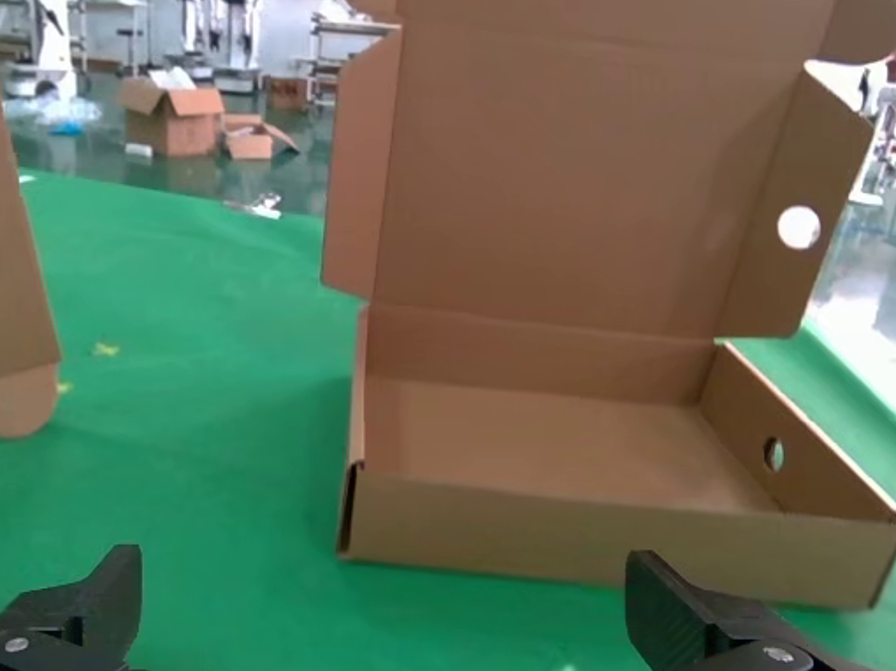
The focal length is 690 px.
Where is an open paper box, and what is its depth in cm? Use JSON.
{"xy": [612, 389], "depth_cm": 45.1}
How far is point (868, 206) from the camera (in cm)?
368.9
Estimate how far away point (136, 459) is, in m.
0.35
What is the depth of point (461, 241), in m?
0.41
